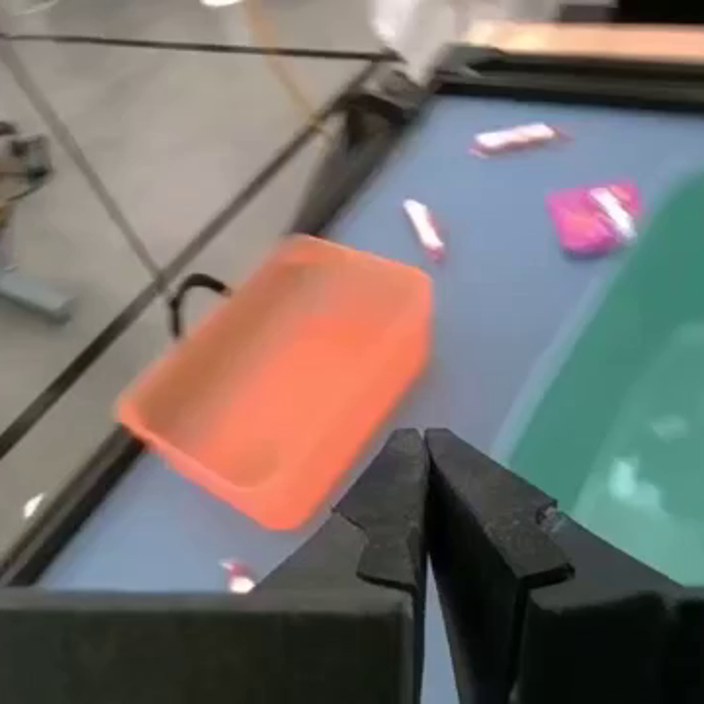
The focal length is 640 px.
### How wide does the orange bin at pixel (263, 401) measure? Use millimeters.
189 mm.

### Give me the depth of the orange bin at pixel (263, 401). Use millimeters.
445 mm.

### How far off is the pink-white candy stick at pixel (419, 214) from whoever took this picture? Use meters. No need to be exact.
0.55 m.

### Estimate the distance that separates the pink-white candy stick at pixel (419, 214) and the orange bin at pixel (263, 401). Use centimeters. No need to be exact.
22 cm.

